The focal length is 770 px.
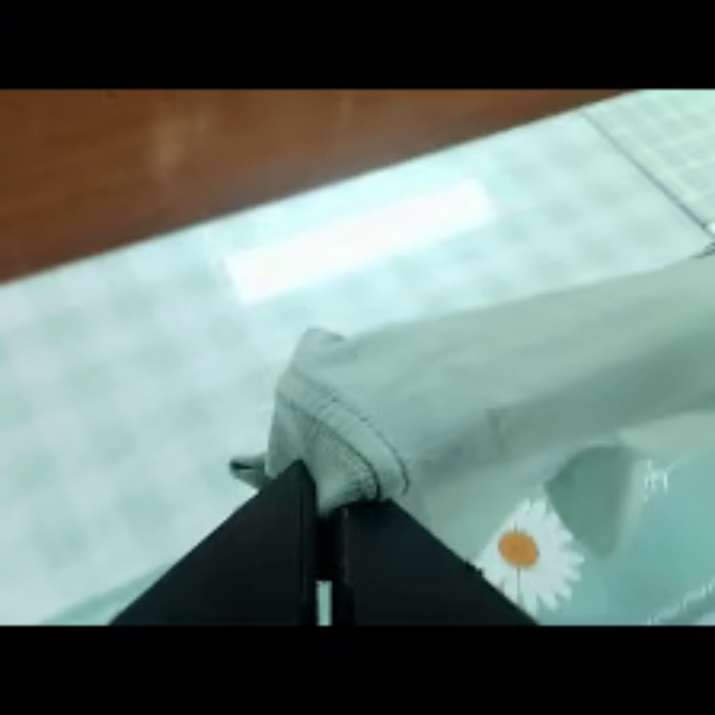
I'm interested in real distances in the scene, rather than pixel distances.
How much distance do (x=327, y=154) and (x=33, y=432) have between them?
0.493 metres

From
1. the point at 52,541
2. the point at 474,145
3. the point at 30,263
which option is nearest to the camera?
the point at 52,541

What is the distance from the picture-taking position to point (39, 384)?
0.755 metres

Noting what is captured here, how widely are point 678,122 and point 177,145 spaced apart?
70.7cm

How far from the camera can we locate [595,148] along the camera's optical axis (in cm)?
104.8

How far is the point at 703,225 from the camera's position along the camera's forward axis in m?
0.989

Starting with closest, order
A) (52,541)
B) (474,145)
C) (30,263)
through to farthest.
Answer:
(52,541) < (30,263) < (474,145)

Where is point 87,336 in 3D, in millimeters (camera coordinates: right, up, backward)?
(-252, 34, -790)

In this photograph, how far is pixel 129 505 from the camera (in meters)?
0.697

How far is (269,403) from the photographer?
772 millimetres

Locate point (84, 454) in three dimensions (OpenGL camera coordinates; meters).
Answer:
(-0.233, -0.080, -0.720)

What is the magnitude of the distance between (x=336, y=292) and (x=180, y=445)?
0.829 ft

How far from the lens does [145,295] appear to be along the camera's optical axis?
827 millimetres

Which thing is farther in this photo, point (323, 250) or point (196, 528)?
point (323, 250)

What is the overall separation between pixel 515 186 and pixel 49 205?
57.0cm

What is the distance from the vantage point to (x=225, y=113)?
0.951 metres

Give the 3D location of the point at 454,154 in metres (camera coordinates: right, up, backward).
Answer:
(0.160, 0.283, -1.007)

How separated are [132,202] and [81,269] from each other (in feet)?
0.346

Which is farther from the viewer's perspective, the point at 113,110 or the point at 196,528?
the point at 113,110

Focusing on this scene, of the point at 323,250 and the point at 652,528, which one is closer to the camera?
the point at 652,528

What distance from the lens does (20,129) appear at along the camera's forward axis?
88.1cm

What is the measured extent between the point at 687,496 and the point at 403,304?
1.161ft

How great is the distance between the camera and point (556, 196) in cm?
98.7
